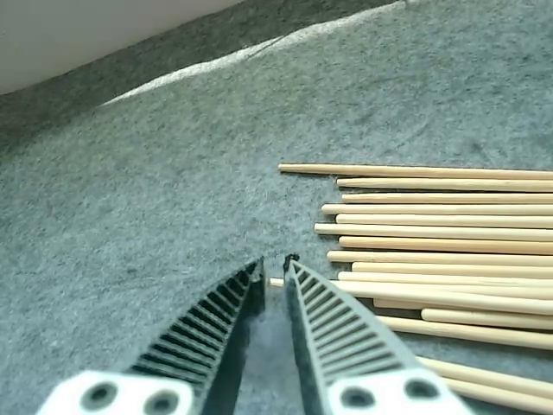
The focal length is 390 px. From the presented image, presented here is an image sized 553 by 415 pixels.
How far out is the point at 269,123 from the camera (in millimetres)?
278

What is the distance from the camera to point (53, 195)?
0.317 meters

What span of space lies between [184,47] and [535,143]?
0.313 meters

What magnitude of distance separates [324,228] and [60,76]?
39.4 cm

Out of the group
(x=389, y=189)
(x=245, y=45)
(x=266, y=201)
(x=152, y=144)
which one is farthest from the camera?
(x=245, y=45)

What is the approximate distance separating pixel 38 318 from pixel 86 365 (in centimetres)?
5.8

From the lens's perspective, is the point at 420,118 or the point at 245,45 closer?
the point at 420,118

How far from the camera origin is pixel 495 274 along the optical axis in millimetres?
169

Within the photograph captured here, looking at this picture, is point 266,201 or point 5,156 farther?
point 5,156

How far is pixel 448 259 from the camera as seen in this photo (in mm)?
179

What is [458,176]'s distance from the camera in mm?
199

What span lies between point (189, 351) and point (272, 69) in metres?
0.265

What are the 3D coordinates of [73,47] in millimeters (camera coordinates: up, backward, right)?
(177, -433, -224)

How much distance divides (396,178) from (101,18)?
1.210 feet

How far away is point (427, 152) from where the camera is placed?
0.219 meters

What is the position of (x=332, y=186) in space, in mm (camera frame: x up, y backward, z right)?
(13, -229, 33)

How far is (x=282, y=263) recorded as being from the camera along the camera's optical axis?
0.691 ft

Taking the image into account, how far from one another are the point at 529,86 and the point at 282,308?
0.186 meters

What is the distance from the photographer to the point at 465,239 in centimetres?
18.2

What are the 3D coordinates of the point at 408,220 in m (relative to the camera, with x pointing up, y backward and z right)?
(-0.007, -0.195, 0.066)

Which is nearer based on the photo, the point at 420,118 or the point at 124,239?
the point at 420,118

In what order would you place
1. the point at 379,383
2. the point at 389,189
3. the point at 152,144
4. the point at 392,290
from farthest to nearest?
the point at 152,144 → the point at 389,189 → the point at 392,290 → the point at 379,383

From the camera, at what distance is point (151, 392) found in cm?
7.3
